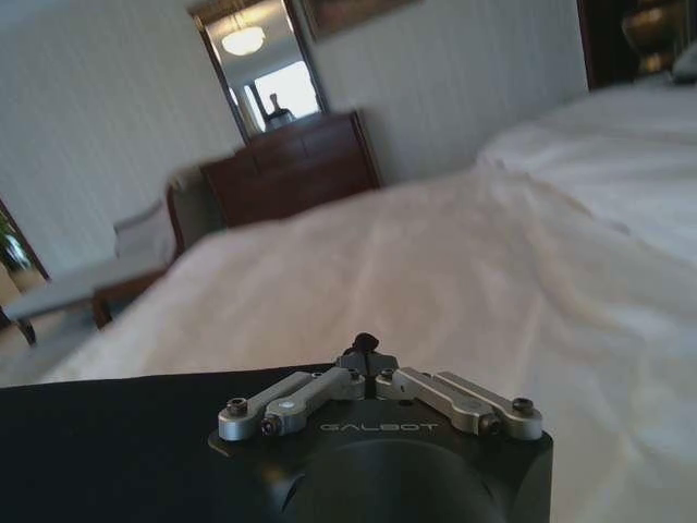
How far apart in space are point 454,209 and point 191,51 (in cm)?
296.9

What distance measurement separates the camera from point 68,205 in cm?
368.7

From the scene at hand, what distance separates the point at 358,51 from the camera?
3013 millimetres

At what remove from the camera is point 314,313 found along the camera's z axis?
0.68 metres

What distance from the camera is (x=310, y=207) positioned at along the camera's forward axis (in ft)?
9.74

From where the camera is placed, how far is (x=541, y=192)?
2.719 feet

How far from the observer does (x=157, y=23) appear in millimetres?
3070

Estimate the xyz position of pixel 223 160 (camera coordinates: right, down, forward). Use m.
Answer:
(-0.820, -0.718, 2.914)

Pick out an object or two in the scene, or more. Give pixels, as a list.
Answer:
- black fabric (110,437)

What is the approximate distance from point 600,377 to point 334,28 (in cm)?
314.2

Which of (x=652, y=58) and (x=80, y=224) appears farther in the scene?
(x=80, y=224)

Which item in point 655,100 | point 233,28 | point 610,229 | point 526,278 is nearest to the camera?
point 526,278

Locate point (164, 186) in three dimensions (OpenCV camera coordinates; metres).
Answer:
(-1.163, -0.513, 2.767)

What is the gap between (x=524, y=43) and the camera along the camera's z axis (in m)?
2.89

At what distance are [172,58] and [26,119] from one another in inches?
54.51

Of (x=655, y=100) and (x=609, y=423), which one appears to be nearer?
(x=609, y=423)

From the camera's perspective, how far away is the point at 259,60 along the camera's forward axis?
3.07 meters

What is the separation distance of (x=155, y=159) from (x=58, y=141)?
0.84 metres
